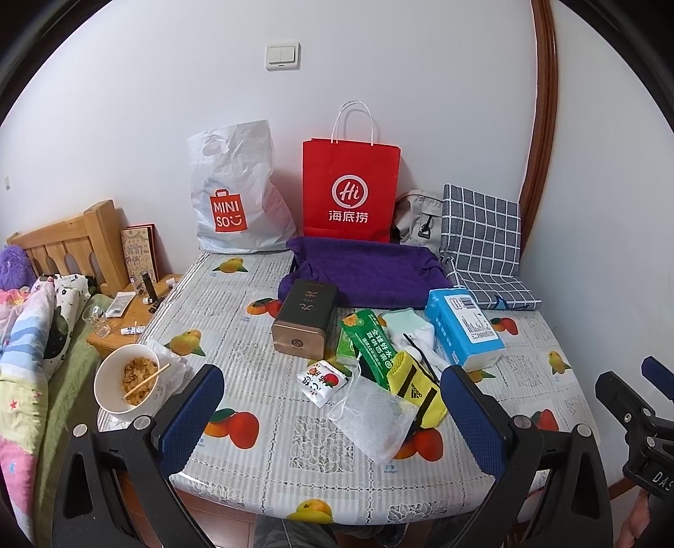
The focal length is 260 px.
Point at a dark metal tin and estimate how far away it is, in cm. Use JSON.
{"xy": [304, 321], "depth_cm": 37.4}
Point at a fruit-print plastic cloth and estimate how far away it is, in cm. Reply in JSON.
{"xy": [261, 426], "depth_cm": 29.8}
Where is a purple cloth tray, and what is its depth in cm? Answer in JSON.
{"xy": [371, 274], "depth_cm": 58.2}
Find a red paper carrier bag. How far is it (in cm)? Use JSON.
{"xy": [351, 190], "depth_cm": 58.2}
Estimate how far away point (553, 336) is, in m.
0.452
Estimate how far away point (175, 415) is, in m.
0.067
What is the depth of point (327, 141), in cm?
52.3
